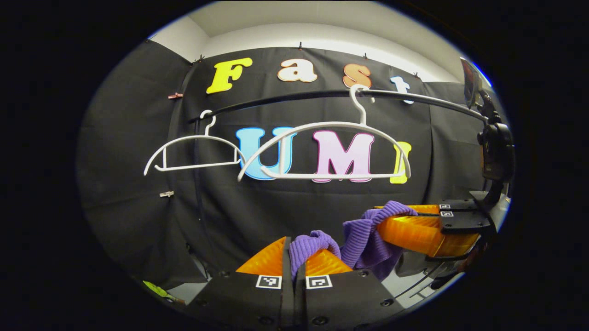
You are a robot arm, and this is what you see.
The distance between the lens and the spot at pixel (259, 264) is 7.8 cm.
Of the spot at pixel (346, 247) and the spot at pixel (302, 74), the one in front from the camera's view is the spot at pixel (346, 247).
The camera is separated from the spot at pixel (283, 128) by 70.6 cm.
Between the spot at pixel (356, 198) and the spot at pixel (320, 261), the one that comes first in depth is the spot at pixel (320, 261).
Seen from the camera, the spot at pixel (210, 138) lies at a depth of 38.8 cm.
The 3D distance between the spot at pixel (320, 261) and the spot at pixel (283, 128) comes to 69.2 cm.
